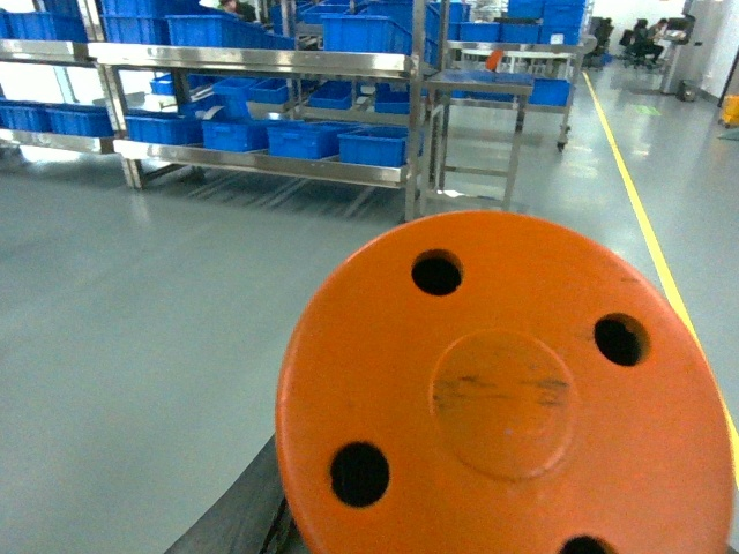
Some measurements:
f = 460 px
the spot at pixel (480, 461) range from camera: 7 centimeters
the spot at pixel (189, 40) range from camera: 244 centimeters
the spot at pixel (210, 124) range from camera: 272 centimeters
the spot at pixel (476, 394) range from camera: 7 centimeters
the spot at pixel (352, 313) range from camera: 8 centimeters
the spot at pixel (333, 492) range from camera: 7 centimeters
